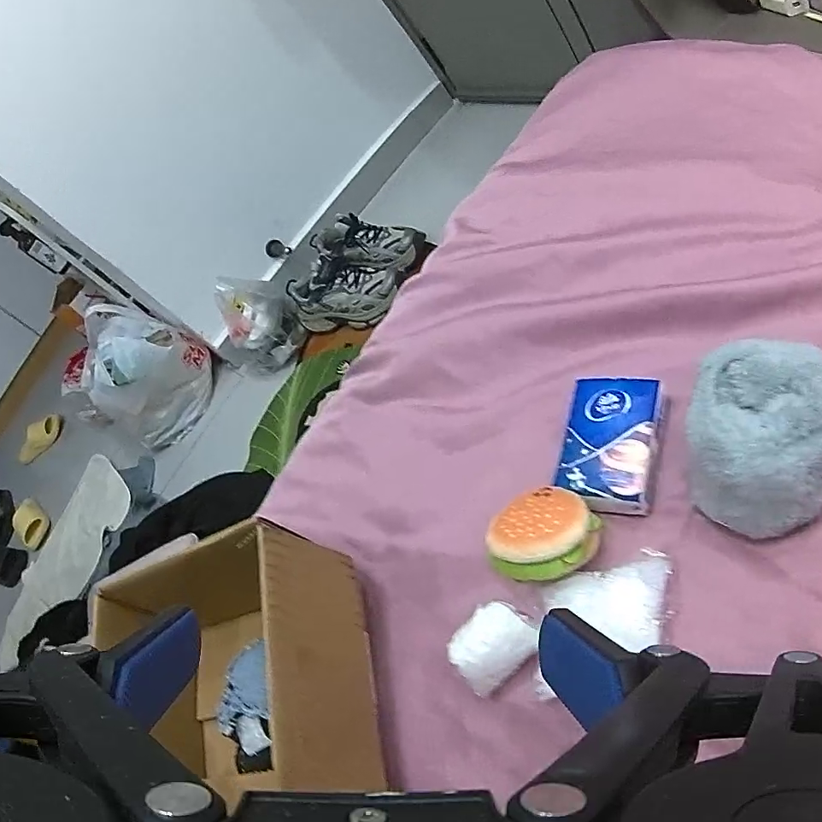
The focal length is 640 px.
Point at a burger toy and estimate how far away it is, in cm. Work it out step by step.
Pixel: (541, 534)
Endpoints: (500, 573), (584, 501)
Span in the image = √((584 − 500)² + (573 − 501)²) = 111 px
Actual span ≈ 5.5 cm
Distance = focal length × actual span / span in the image = 640 × 5.5 / 111 = 31.7 cm
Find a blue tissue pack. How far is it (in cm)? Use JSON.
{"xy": [610, 445], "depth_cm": 30.6}
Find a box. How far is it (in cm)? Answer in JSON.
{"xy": [315, 642], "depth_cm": 31.0}
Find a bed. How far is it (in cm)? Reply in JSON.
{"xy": [777, 242], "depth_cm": 30.2}
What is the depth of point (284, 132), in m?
1.253
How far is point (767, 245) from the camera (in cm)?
30.7
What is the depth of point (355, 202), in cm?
141.0
